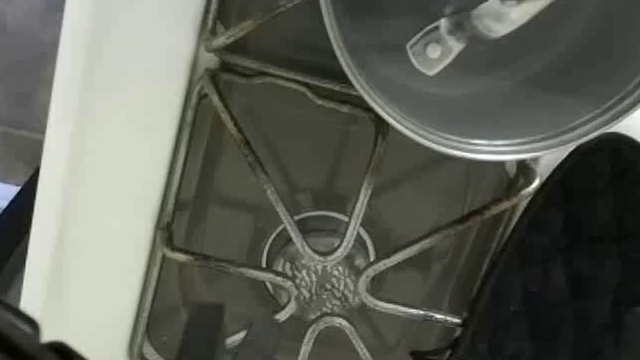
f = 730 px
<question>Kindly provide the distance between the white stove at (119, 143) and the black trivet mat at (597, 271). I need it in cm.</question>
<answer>31.4 cm.</answer>
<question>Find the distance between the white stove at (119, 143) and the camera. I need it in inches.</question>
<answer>17.0 in.</answer>
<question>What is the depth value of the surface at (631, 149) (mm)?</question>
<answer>458 mm.</answer>
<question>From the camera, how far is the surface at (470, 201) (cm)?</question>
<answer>48.4 cm.</answer>
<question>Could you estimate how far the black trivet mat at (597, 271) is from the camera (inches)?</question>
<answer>19.0 in.</answer>
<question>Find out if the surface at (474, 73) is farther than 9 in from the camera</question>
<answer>Yes.</answer>
